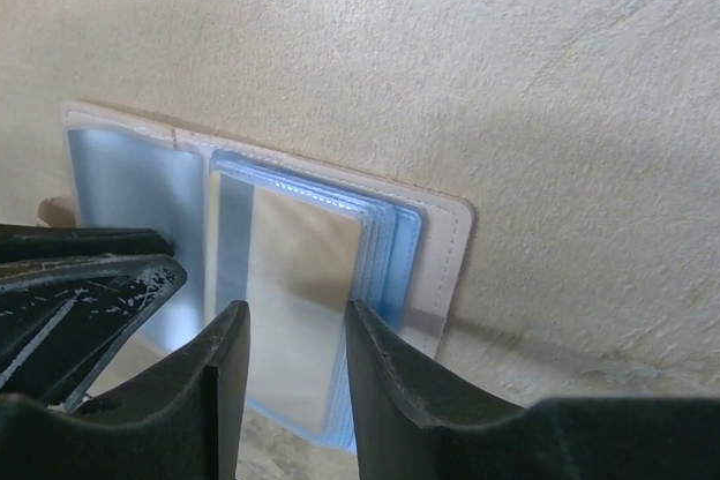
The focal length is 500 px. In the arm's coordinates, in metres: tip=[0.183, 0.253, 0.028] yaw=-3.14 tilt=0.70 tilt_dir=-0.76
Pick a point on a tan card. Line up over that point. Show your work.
Tan card: pixel (300, 264)
Going straight down, the gripper lands at: (330, 282)
Gap right in the image ~ -0.011 m
Gap up in the image ~ 0.004 m
Image right, in the arm's axes = (cos(yaw), sin(yaw)) = (cos(-3.14), sin(-3.14)) = (-1.000, -0.002)
Image up, in the arm's axes = (-sin(yaw), cos(yaw)) = (0.002, -1.000)
Move = gap right * image right + gap up * image up = -0.011 * (-1.000, -0.002) + 0.004 * (0.002, -1.000) = (0.011, -0.004) m
New position = tip + move = (0.183, 0.253) + (0.011, -0.004) = (0.194, 0.249) m
Length of the move = sqrt(0.011**2 + (-0.004)**2) = 0.012 m
Lined up before the move (within 0.02 m)? 0.012 < 0.02, so yes
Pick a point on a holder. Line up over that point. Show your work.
Holder: pixel (127, 182)
Going straight down, the gripper lands at: (330, 282)
Gap right in the image ~ -0.089 m
Gap up in the image ~ 0.021 m
Image right, in the arm's axes = (cos(yaw), sin(yaw)) = (cos(-3.14), sin(-3.14)) = (-1.000, -0.002)
Image up, in the arm's axes = (-sin(yaw), cos(yaw)) = (0.002, -1.000)
Move = gap right * image right + gap up * image up = -0.089 * (-1.000, -0.002) + 0.021 * (0.002, -1.000) = (0.089, -0.021) m
New position = tip + move = (0.183, 0.253) + (0.089, -0.021) = (0.272, 0.232) m
Length of the move = sqrt(0.089**2 + (-0.021)**2) = 0.091 m
Lined up before the move (within 0.02 m)? 0.091 >= 0.02, so no
